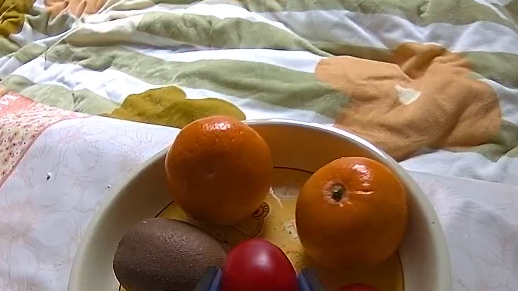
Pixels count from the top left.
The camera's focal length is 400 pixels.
[INFO] the mandarin at column 352, row 205 breadth: 5.6 cm
[INFO] lens-to-mandarin at column 352, row 205 distance: 18.1 cm
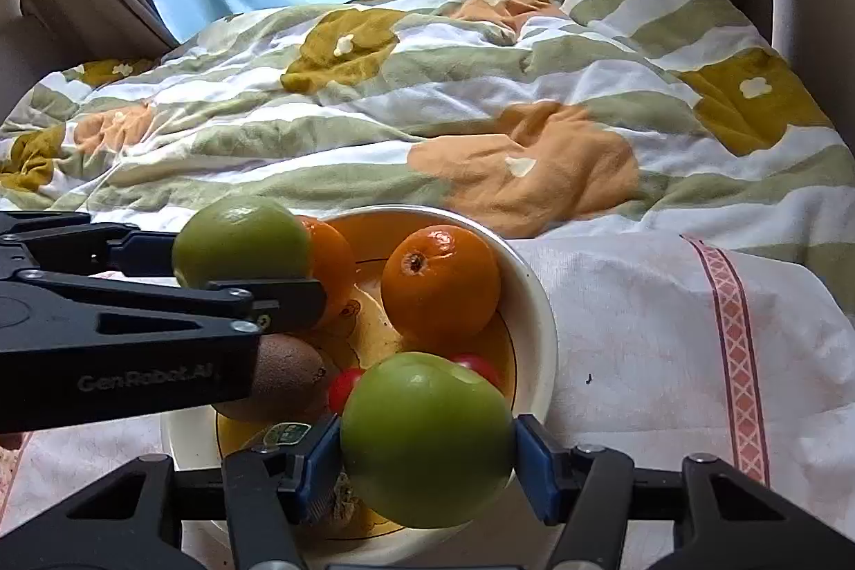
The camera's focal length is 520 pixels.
[INFO] lens-to-bowl at column 521, row 344 distance: 24.0 cm
